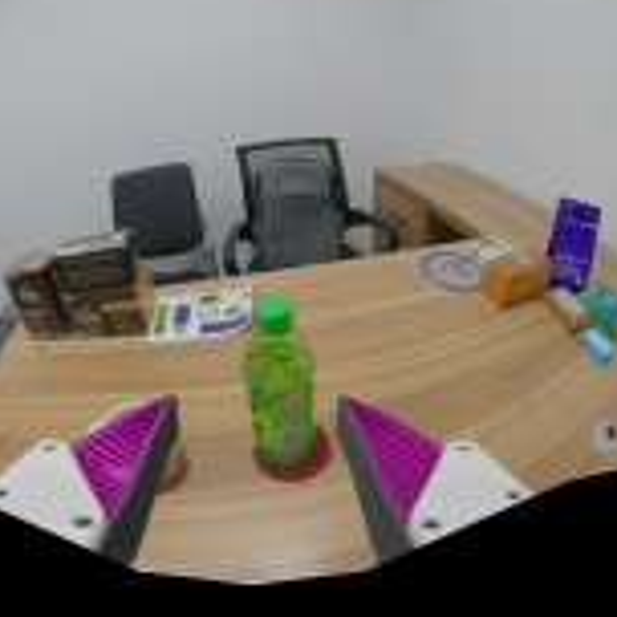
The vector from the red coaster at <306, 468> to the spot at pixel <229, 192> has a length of 162 cm.
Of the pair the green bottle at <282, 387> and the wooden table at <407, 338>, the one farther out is the wooden table.
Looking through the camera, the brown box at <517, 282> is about 55 cm away.
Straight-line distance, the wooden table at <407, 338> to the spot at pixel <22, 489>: 53 cm.
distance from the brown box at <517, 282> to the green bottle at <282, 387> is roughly 49 cm
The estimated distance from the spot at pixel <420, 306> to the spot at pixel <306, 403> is 36 cm.
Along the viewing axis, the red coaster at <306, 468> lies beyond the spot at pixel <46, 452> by 29 cm.
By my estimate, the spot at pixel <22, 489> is 6 cm from the camera.
